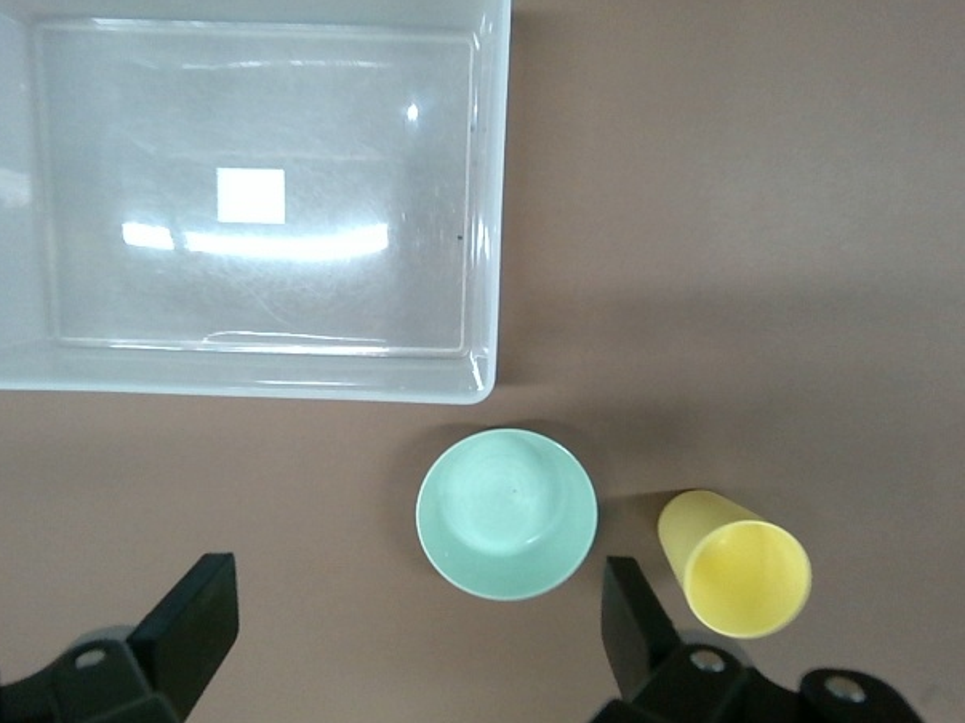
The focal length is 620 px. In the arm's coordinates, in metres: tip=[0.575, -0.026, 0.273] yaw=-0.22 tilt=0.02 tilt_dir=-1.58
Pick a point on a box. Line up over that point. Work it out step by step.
Box: at (223, 184)
Spot straight below the gripper: (442, 403)
Gap right in the image ≈ -0.144 m
Gap up in the image ≈ 0.155 m
Image right, in the arm's axes = (cos(yaw), sin(yaw)) = (cos(-0.22), sin(-0.22)) = (0.976, -0.218)
Image up, in the arm's axes = (-sin(yaw), cos(yaw)) = (0.218, 0.976)
Move = gap right × image right + gap up × image up = -0.144 × (0.976, -0.218) + 0.155 × (0.218, 0.976) = (-0.107, 0.183) m
Goal = tip + move = (0.575, -0.026) + (-0.107, 0.183) = (0.468, 0.157) m
Distance to move = √((-0.107)² + 0.183²) = 0.212 m
Lined up already (within 0.02 m)? 0.212 ≥ 0.02, so no
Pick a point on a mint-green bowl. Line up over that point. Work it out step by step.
Mint-green bowl: at (508, 511)
Spot straight below the gripper: (442, 403)
Gap right in the image ≈ 0.047 m
Gap up in the image ≈ -0.082 m
Image right, in the arm's axes = (cos(yaw), sin(yaw)) = (cos(-0.22), sin(-0.22)) = (0.976, -0.218)
Image up, in the arm's axes = (-sin(yaw), cos(yaw)) = (0.218, 0.976)
Move = gap right × image right + gap up × image up = 0.047 × (0.976, -0.218) + (-0.082) × (0.218, 0.976) = (0.028, -0.090) m
Goal = tip + move = (0.575, -0.026) + (0.028, -0.090) = (0.603, -0.116) m
Distance to move = √(0.028² + (-0.090)²) = 0.094 m
Lined up already (within 0.02 m)? 0.094 ≥ 0.02, so no
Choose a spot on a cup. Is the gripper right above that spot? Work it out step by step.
Cup: at (743, 571)
Spot straight below the gripper: (442, 403)
Gap right in the image ≈ 0.205 m
Gap up in the image ≈ -0.115 m
Image right, in the arm's axes = (cos(yaw), sin(yaw)) = (cos(-0.22), sin(-0.22)) = (0.976, -0.218)
Image up, in the arm's axes = (-sin(yaw), cos(yaw)) = (0.218, 0.976)
Move = gap right × image right + gap up × image up = 0.205 × (0.976, -0.218) + (-0.115) × (0.218, 0.976) = (0.175, -0.157) m
Goal = tip + move = (0.575, -0.026) + (0.175, -0.157) = (0.750, -0.183) m
Distance to move = √(0.175² + (-0.157)²) = 0.235 m
Lined up (within 0.02 m)? 0.235 ≥ 0.02, so no
